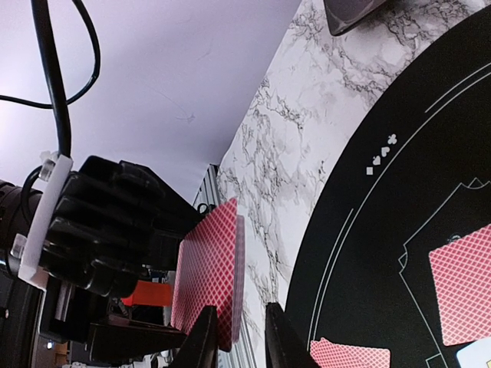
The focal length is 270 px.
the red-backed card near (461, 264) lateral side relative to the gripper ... right
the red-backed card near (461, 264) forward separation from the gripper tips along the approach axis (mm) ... 18
